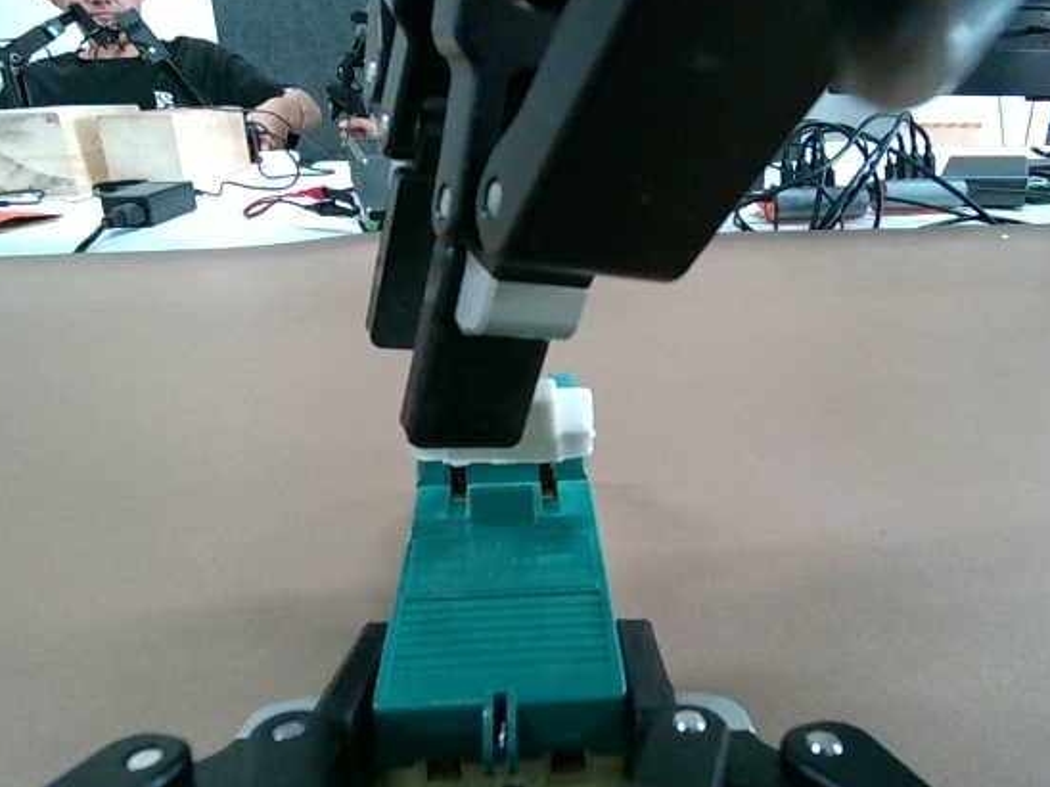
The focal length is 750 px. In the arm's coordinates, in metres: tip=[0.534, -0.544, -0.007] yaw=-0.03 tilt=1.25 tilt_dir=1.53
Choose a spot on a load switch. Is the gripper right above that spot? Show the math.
Load switch: pixel (501, 604)
Going straight down, the gripper lands at: (509, 662)
Offset right in the picture ≈ -0.001 m
Offset up in the picture ≈ -0.015 m, ignoring height (the point only appears above the landing spot because of the viewpoint)
Picture right, in the arm's axes = (cos(yaw), sin(yaw)) = (cos(-0.03), sin(-0.03)) = (1.000, -0.030)
Picture up, in the arm's axes = (-sin(yaw), cos(yaw)) = (0.030, 1.000)
Move = offset right * picture right + offset up * picture up = -0.001 * (1.000, -0.030) + (-0.015) * (0.030, 1.000) = (-0.001, -0.015) m
Target = tip + move = (0.534, -0.544) + (-0.001, -0.015) = (0.533, -0.559) m
Length of the move = sqrt((-0.001)^2 + (-0.015)^2) = 0.015 m
Lined up (within 0.02 m)? 0.015 < 0.02, so yes
